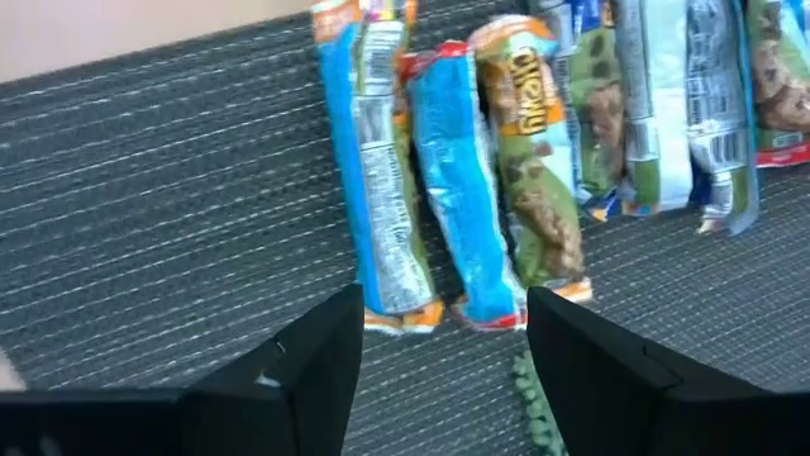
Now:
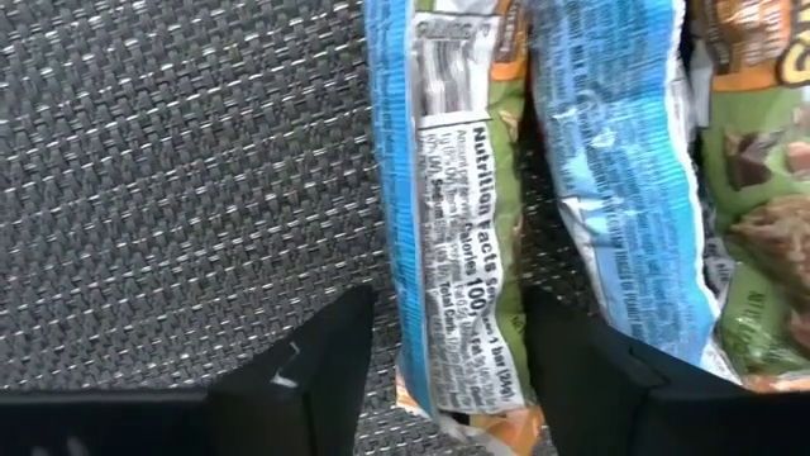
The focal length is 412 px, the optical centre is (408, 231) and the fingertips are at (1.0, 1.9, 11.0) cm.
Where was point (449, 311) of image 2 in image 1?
[385, 244]
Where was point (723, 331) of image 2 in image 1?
[516, 262]
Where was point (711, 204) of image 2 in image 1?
[505, 193]
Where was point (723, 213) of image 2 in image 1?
[510, 197]
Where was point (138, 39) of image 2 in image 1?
[190, 97]
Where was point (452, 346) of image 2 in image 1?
[389, 264]
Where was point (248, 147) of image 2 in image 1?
[252, 161]
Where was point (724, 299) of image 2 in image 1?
[518, 247]
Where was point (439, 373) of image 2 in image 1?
[384, 284]
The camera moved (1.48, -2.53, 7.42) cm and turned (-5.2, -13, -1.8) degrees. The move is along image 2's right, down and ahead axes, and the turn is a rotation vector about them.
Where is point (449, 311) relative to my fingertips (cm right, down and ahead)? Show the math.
Match in image 1: (385, 244)
Lens distortion: small
With the camera's turn undone = (385, 244) rotated by (5.2, 13, 1.8) degrees = (479, 207)
Disparity in y = 207 - 311 = -104 px
Pixels from centre = 207 - 231 = -24 px
Depth = (focal length * move down - pixels from centre * move ahead) / disparity = (412 * (-2.53) - (-24) * 7.42) / (-104) = (-1042.36 - (-178.08)) / (-104) = -864.28 / (-104) = 8.3 cm
Right of the camera = (x - centre x) * depth / focal length = (449 - 408) * 8.3 / 412 = 0.8 cm
Down from the camera = (y - centre y) * depth / focal length = (311 - 231) * 8.3 / 412 = 1.6 cm
Offset = (right, down, depth) - fingertips = (0.8, 1.6, 8.3) - (1.0, 1.9, 11.0) = (-0.2, -0.3, -2.7) cm
Would closing now pinch that exact spot? maybe
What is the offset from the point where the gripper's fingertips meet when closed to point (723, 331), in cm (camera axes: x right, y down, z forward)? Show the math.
Match in image 1: (516, 262)
Lens distortion: small
With the camera's turn undone = (516, 262) rotated by (5.2, 13, 1.8) degrees = (623, 231)
Disparity in x = 623 - 723 = -100 px
Pixels from centre = 623 - 408 = 215 px
Depth = (focal length * move right - pixels from centre * move ahead) / disparity = (412 * 1.48 - 215 * 7.42) / (-100) = (609.76 - 1595.3) / (-100) = -985.54 / (-100) = 9.9 cm
Right of the camera = (x - centre x) * depth / focal length = (723 - 408) * 9.9 / 412 = 7.6 cm
Down from the camera = (y - centre y) * depth / focal length = (331 - 231) * 9.9 / 412 = 2.4 cm
Offset = (right, down, depth) - fingertips = (7.6, 2.4, 9.9) - (1.0, 1.9, 11.0) = (6.6, 0.5, -1.1) cm
Would closing now pinch that exact spot? no
